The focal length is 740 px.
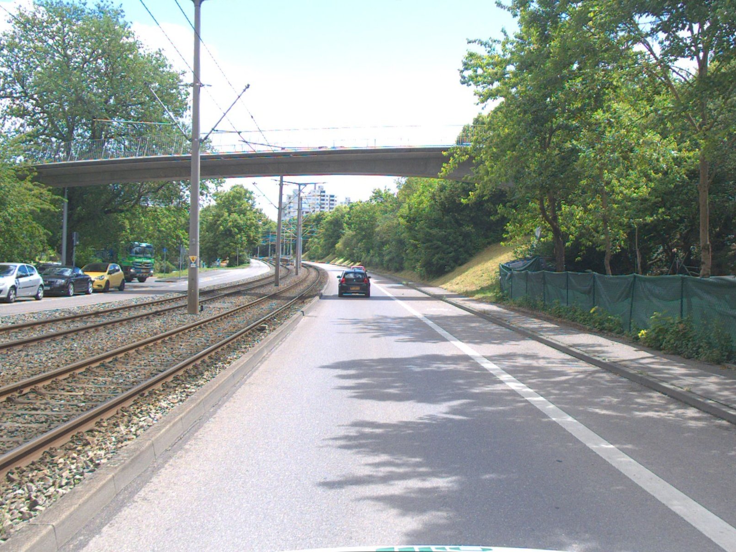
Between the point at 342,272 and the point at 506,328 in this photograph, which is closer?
the point at 506,328

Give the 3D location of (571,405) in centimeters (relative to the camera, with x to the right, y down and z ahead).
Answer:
(244, 148, 885)

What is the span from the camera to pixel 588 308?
1982cm

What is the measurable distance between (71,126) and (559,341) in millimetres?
43581

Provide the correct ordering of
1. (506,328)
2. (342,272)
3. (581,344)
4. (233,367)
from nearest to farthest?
(233,367) < (581,344) < (506,328) < (342,272)

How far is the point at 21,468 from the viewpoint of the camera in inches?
243

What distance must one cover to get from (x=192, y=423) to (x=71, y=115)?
147ft

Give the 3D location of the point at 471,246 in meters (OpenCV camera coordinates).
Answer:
(8.15, -2.18, 58.08)

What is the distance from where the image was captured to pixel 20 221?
113ft

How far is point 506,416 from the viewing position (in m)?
8.12

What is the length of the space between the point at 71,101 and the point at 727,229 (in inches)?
1454

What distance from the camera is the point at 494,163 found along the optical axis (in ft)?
81.1

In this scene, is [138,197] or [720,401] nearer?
[720,401]

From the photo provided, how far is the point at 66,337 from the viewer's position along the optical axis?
16505 millimetres

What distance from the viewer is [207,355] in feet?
44.0

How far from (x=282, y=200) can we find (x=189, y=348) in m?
39.5

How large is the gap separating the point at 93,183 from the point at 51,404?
3730 cm

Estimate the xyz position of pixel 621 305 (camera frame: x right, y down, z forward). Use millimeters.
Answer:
(5900, 647, 17074)

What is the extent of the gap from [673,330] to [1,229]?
29.6m

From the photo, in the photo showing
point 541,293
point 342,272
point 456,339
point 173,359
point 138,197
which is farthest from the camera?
point 138,197

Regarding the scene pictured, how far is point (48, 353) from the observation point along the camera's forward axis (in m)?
13.8

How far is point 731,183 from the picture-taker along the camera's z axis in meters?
31.2

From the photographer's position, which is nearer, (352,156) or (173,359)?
(173,359)
